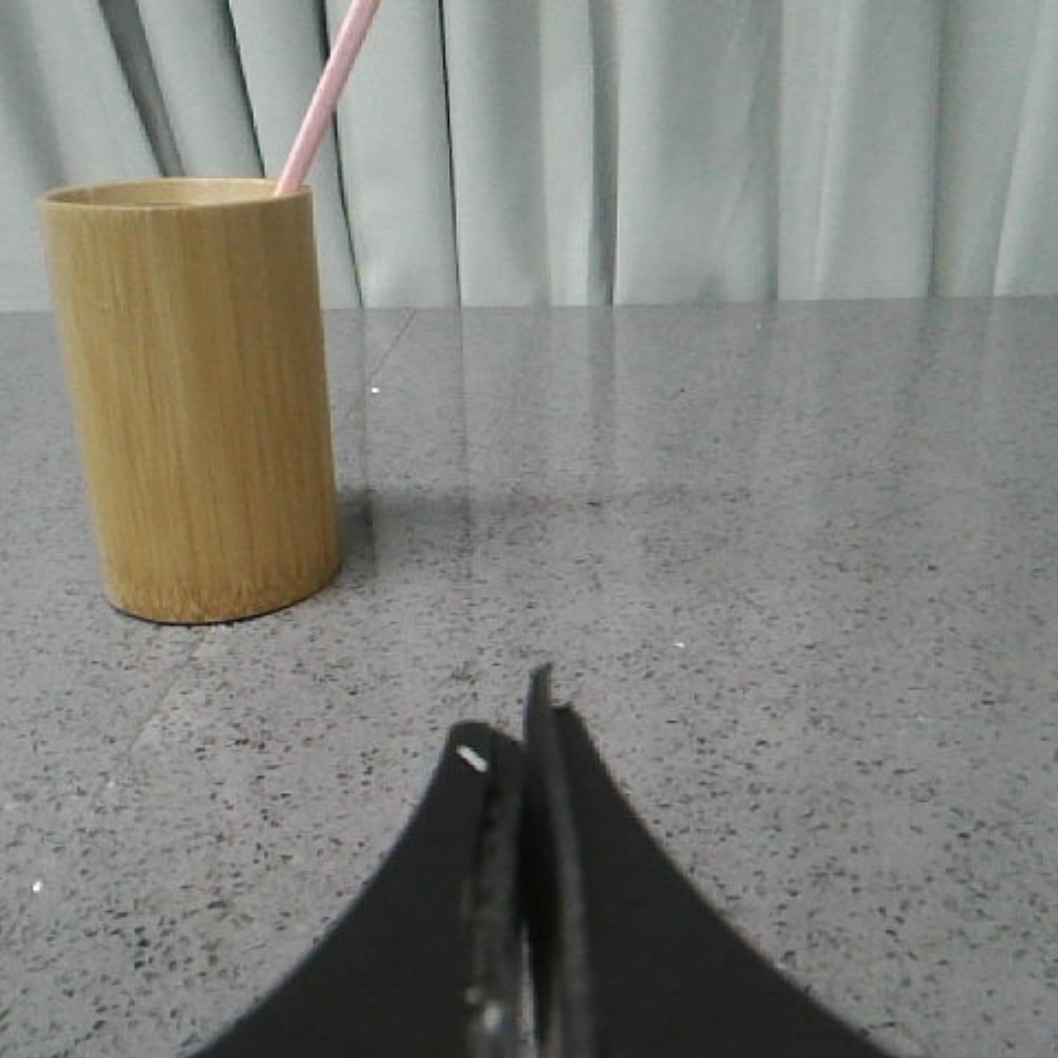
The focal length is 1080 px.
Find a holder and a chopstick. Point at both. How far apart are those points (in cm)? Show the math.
Holder: at (201, 397), depth ≈ 32.1 cm
Chopstick: at (329, 95), depth ≈ 33.0 cm
Difference across the image ≈ 9.9 cm
Depth difference = 33.0 − 32.1 = 0.9 cm
Straight-line distance = √(difference across the image² + depth difference²) = √(9.9² + 0.9²) = 9.9 cm
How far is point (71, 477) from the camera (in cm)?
48.2
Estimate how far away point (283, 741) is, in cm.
28.9
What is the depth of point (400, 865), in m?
0.084
